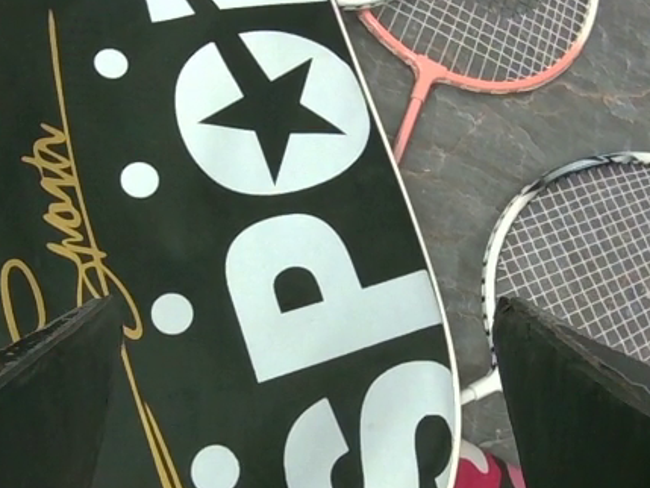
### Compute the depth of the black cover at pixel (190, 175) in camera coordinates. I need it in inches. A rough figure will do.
Around 13 inches.

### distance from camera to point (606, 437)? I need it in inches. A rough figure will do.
Around 4 inches.

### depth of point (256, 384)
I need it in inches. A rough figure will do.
Around 12 inches.

